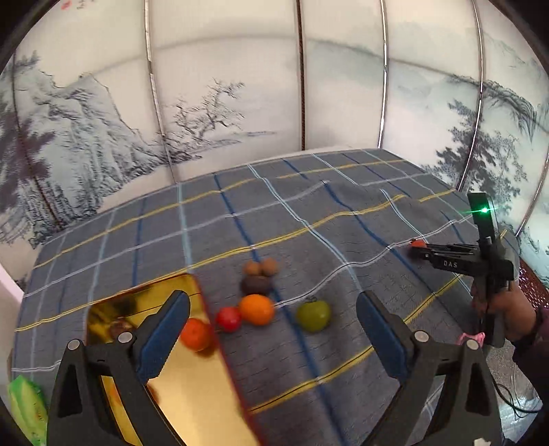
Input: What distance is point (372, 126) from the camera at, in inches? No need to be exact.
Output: Roughly 34 inches from the viewpoint.
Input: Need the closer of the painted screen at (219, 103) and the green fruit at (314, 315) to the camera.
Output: It's the green fruit.
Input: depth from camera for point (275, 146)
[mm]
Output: About 739 millimeters.
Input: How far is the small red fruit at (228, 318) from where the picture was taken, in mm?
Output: 218 millimeters, roughly.
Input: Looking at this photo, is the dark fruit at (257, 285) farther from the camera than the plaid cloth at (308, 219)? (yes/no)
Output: No
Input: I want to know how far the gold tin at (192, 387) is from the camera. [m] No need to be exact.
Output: About 0.18 meters.
